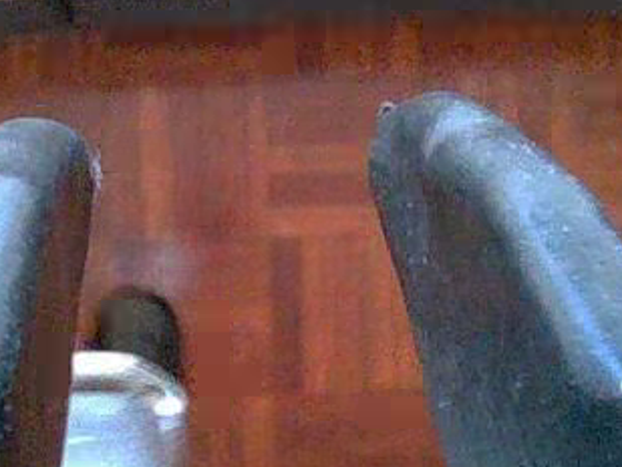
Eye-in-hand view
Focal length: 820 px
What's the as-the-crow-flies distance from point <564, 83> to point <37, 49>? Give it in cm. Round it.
About 44 cm apart.

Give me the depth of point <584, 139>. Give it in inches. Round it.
That's 28 in.

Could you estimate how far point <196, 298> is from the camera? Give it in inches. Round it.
Its depth is about 27 in.

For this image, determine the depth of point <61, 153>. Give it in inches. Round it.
3 in from the camera.

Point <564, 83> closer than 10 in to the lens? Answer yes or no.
no

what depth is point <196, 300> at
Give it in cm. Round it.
Around 68 cm.

